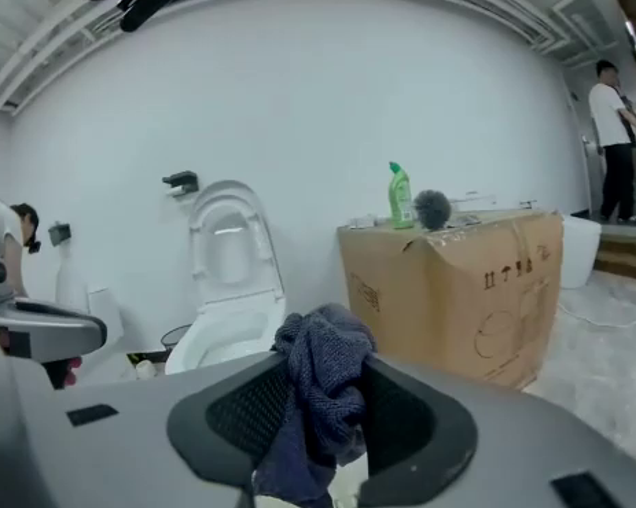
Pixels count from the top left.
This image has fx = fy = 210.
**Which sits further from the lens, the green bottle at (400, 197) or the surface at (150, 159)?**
The surface at (150, 159)

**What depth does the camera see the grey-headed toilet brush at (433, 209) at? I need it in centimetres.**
39.0cm

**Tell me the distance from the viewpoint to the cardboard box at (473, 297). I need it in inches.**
14.8in

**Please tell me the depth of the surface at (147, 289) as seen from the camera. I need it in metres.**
1.057m

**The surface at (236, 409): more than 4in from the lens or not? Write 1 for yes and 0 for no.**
0

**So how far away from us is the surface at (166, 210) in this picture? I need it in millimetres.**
1019mm

